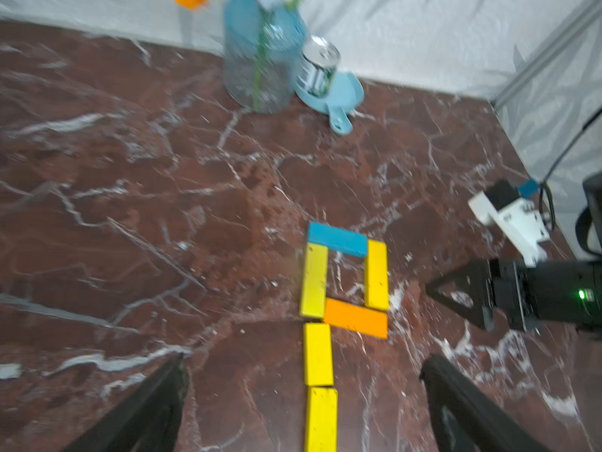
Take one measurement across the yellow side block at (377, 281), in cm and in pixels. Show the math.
True span ≈ 9.2 cm
Edges: (377, 241), (377, 309)
Apparent span = 309 - 241 = 68 px
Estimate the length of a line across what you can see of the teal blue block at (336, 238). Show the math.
True span ≈ 9.1 cm
Edges: (308, 231), (367, 247)
Apparent span = √((367 - 308)² + (247 - 231)²) = 61 px
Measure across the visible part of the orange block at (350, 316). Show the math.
True span ≈ 8.6 cm
Edges: (325, 310), (387, 326)
Apparent span = √((387 - 325)² + (326 - 310)²) = 64 px
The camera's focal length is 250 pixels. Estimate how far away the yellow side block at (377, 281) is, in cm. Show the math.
Distance = focal length · true span / apparent span = 250 · 9.2 / 68 = 33.8 cm
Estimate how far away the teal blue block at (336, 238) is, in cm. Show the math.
Distance = focal length · true span / apparent span = 250 · 9.1 / 61 = 37.3 cm
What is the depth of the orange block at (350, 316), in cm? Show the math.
Distance = focal length · true span / apparent span = 250 · 8.6 / 64 = 33.6 cm
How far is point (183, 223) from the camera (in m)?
0.328
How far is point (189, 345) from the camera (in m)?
0.276
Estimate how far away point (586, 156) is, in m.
0.568
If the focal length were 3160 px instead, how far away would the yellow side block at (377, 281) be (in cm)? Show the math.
Distance = focal length · true span / apparent span = 3160 · 9.2 / 68 = 427.5 cm
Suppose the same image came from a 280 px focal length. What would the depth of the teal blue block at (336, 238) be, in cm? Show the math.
Distance = focal length · true span / apparent span = 280 · 9.1 / 61 = 41.8 cm
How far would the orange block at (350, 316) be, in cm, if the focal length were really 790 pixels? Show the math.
Distance = focal length · true span / apparent span = 790 · 8.6 / 64 = 106.2 cm
